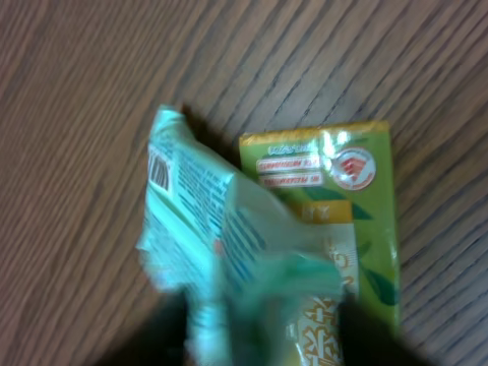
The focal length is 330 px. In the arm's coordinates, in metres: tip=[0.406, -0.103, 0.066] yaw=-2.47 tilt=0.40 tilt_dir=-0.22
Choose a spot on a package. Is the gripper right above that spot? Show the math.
Package: at (227, 245)
Going straight down, the gripper lands at: (260, 302)
Error right in the picture ≈ -0.011 m
Error up in the picture ≈ 0.015 m
Picture right, in the arm's axes = (cos(yaw), sin(yaw)) = (cos(-2.47), sin(-2.47)) = (-0.783, -0.622)
Picture up, in the arm's axes = (-sin(yaw), cos(yaw)) = (0.622, -0.783)
Move = error right · picture right + error up · picture up = -0.011 · (-0.783, -0.622) + 0.015 · (0.622, -0.783) = (0.018, -0.005) m
Target = tip + move = (0.406, -0.103) + (0.018, -0.005) = (0.424, -0.108) m
Length of the move = √(0.018² + (-0.005)²) = 0.019 m
Lined up (within 0.02 m)? 0.019 < 0.02, so yes
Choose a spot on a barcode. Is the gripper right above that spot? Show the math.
Barcode: at (159, 167)
Going straight down, the gripper lands at: (260, 302)
Error right in the picture ≈ -0.059 m
Error up in the picture ≈ 0.034 m
Picture right, in the arm's axes = (cos(yaw), sin(yaw)) = (cos(-2.47), sin(-2.47)) = (-0.783, -0.622)
Picture up, in the arm's axes = (-sin(yaw), cos(yaw)) = (0.622, -0.783)
Move = error right · picture right + error up · picture up = -0.059 · (-0.783, -0.622) + 0.034 · (0.622, -0.783) = (0.067, 0.010) m
Target = tip + move = (0.406, -0.103) + (0.067, 0.010) = (0.473, -0.093) m
Length of the move = √(0.067² + 0.010²) = 0.068 m
Lined up (within 0.02 m)? 0.068 ≥ 0.02, so no
